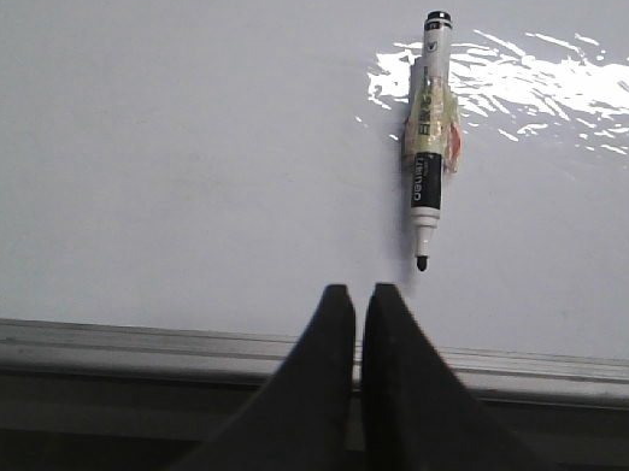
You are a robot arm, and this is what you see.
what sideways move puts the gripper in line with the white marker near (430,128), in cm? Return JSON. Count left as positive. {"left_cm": -3.7}
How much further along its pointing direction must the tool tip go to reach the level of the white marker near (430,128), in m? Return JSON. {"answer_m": 0.190}
